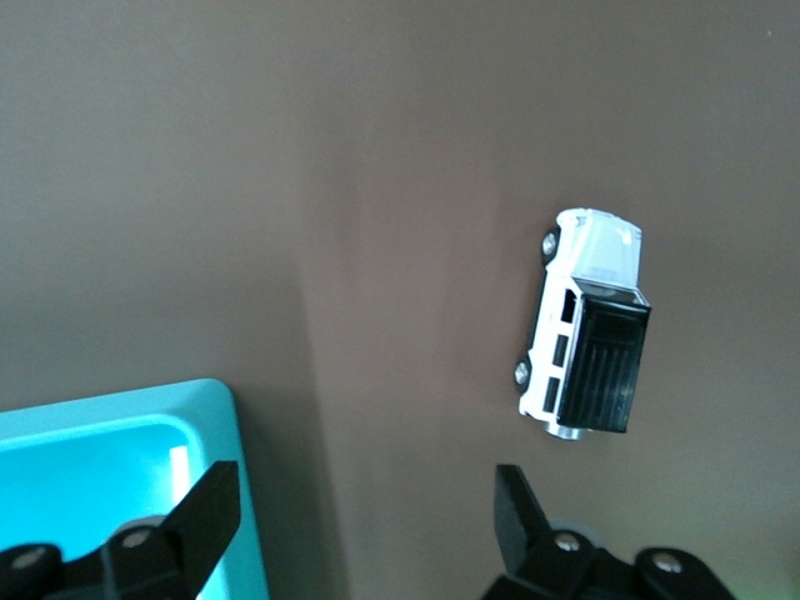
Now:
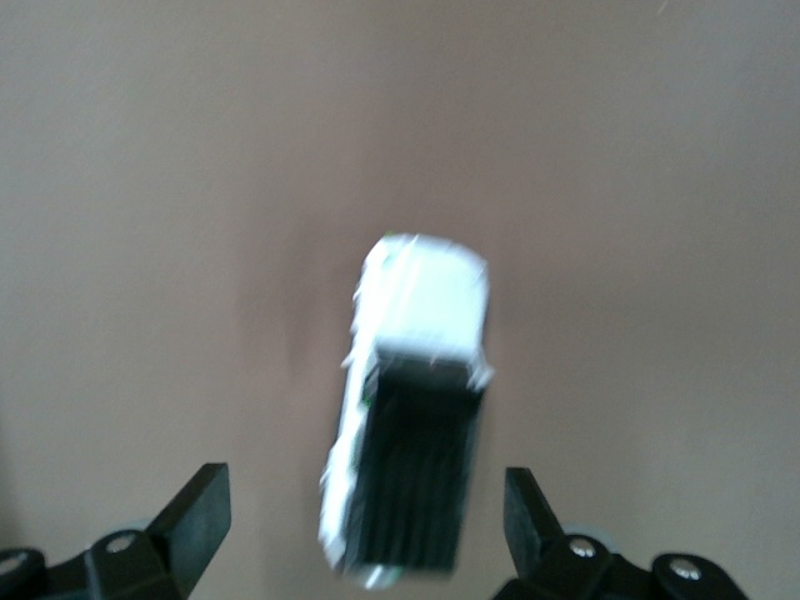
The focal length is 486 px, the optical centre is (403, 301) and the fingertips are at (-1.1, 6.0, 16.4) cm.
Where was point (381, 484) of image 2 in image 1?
[583, 370]
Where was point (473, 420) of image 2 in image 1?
[643, 332]
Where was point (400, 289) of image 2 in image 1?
[588, 243]
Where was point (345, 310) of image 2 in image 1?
[533, 257]
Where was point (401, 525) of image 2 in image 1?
[594, 400]
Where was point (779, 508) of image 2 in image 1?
out of view
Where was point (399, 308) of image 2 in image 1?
[587, 255]
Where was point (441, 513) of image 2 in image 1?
[620, 392]
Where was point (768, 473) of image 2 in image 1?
out of view
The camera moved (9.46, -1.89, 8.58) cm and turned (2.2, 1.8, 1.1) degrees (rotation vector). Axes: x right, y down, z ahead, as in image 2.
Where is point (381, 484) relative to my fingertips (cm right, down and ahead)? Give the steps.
Same point in image 1: (583, 370)
Lens distortion: small
Corrected for the turn = (583, 370) rotated by (-2.2, -1.8, -1.1) degrees = (568, 385)
Disparity in x = 568 − 381 = 187 px
Pixels from centre = 568 − 403 = 165 px
Depth = (focal length × move right − pixels from centre × move ahead) ÷ disparity = (486 × 9.46 − 165 × 8.58) ÷ 187 = (4597.56 − 1415.7) ÷ 187 = 3181.86 ÷ 187 = 17.0 cm
Right of the camera = (x − centre x) × depth ÷ focal length = (381 − 403) × 17.0 ÷ 486 = -0.8 cm
Down from the camera = (y − centre y) × depth ÷ focal length = (484 − 301) × 17.0 ÷ 486 = 6.4 cm
Offset = (right, down, depth) − fingertips = (-0.8, 6.4, 17.0) − (-1.1, 6.0, 16.4) = (0.3, 0.4, 0.6) cm
If I closed now, would that point be between the fingertips? maybe
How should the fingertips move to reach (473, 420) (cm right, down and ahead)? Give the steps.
Same point in image 1: (643, 332)
Lens distortion: small
Corrected for the turn = (643, 332) rotated by (-2.2, -1.8, -1.1) degrees = (626, 346)
Disparity in x = 626 − 473 = 153 px
Pixels from centre = 626 − 403 = 223 px
Depth = (focal length × move right − pixels from centre × move ahead) ÷ disparity = (486 × 9.46 − 223 × 8.58) ÷ 153 = (4597.56 − 1913.34) ÷ 153 = 2684.22 ÷ 153 = 17.5 cm
Right of the camera = (x − centre x) × depth ÷ focal length = (473 − 403) × 17.5 ÷ 486 = 2.5 cm
Down from the camera = (y − centre y) × depth ÷ focal length = (420 − 301) × 17.5 ÷ 486 = 4.3 cm
Offset = (right, down, depth) − fingertips = (2.5, 4.3, 17.5) − (-1.1, 6.0, 16.4) = (3.6, -1.7, 1.1) cm
If I closed now, would that point be between the fingertips? maybe
